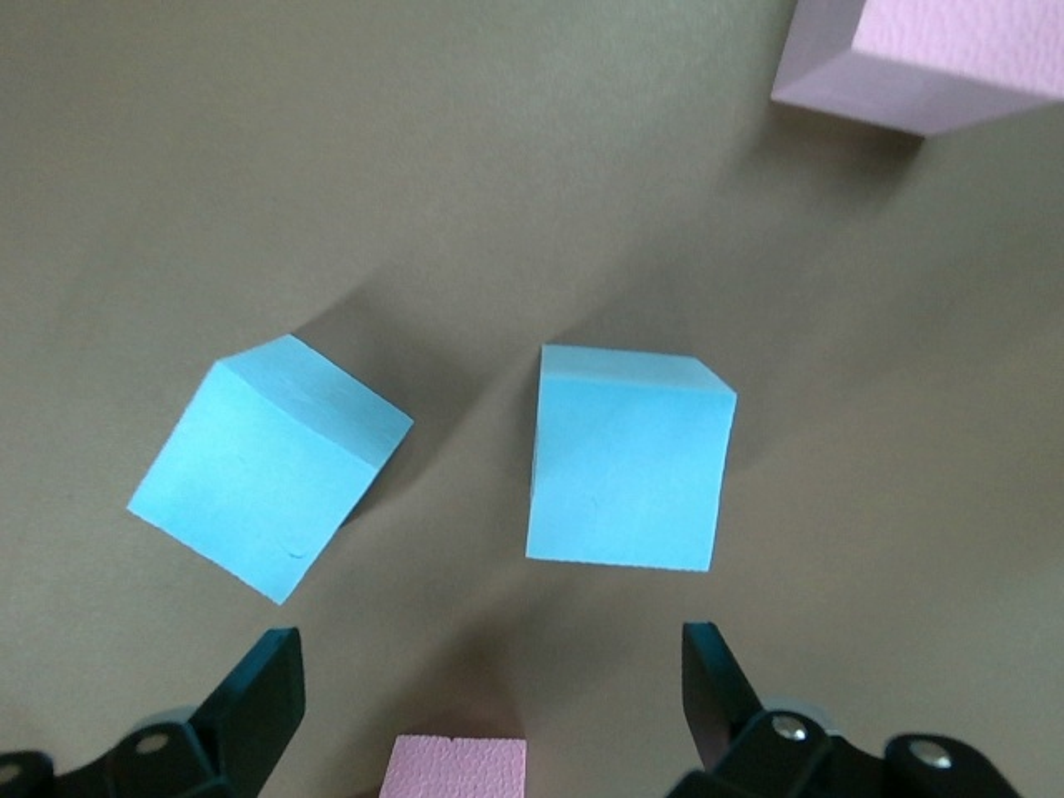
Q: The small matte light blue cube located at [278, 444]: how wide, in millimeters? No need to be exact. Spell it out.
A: fifty-eight millimetres
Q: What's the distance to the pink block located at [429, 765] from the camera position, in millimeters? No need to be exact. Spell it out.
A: two hundred eighty-three millimetres
